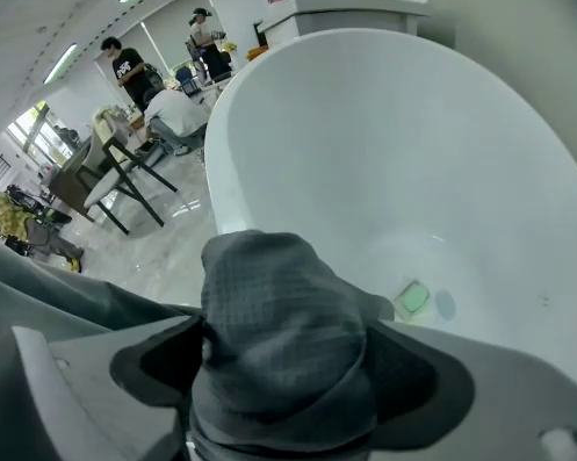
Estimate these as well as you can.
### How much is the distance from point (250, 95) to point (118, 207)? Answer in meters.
I'd say 2.25 m.

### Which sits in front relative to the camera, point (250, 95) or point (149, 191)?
Going with point (250, 95).

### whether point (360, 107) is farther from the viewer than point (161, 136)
No

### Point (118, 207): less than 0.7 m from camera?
No

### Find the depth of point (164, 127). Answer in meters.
Maybe 1.33 m.

